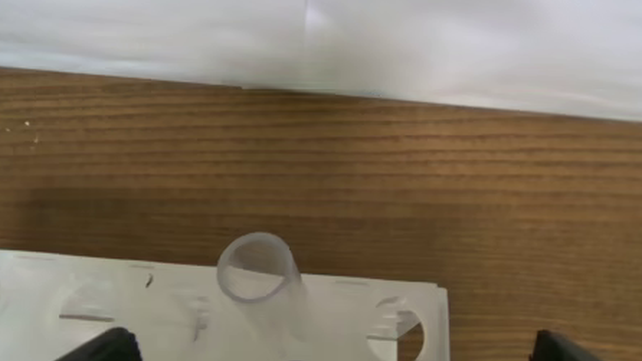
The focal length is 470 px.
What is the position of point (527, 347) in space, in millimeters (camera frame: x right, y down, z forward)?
(101, 82, 222)

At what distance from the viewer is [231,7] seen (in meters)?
0.242

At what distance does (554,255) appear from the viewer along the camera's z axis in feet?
0.808

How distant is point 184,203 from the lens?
246 millimetres

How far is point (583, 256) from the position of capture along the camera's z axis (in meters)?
0.247

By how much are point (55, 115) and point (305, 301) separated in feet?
0.678

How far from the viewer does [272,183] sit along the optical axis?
0.255 m

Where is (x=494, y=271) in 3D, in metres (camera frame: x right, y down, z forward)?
(0.090, 0.047, 0.240)

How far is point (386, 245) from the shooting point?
24.3 centimetres

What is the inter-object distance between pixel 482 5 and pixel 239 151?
145 millimetres

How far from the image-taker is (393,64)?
269mm

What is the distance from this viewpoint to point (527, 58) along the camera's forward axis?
0.846ft

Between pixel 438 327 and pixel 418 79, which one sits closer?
pixel 438 327

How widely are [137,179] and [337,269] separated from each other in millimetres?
116

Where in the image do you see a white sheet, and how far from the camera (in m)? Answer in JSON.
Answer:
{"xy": [524, 23], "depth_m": 0.239}

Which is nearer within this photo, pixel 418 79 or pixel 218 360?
pixel 218 360

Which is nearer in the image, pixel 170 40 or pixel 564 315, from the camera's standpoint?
pixel 564 315

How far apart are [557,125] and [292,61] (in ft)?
0.542
